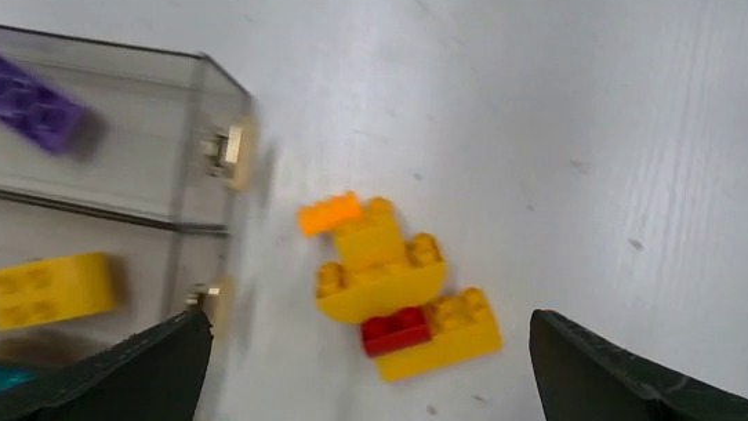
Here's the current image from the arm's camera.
Q1. Gripper needs to go left or right to reach the yellow brick @ 349,297?
A: left
B: right
A1. A

Q2. Gripper needs to go left or right to reach the purple brick @ 31,106?
A: left
B: right
A2. A

Q3. Gripper needs to go left or right to reach the yellow lego @ 58,289?
A: left
B: right
A3. A

Q4. Gripper needs to go left or right to reach the small red studded plastic brick @ 405,327?
A: left
B: right
A4. B

Q5. From the camera, how far is the purple brick @ 31,106?
A: 11.2 inches
B: 6.7 inches
C: 4.0 inches
D: 2.4 inches
A5. A

Q6. Along the direction of approach, how far does the small red studded plastic brick @ 405,327 lie ahead of the tips?
A: 7.2 inches
B: 13.6 inches
C: 3.8 inches
D: 2.0 inches
A6. D

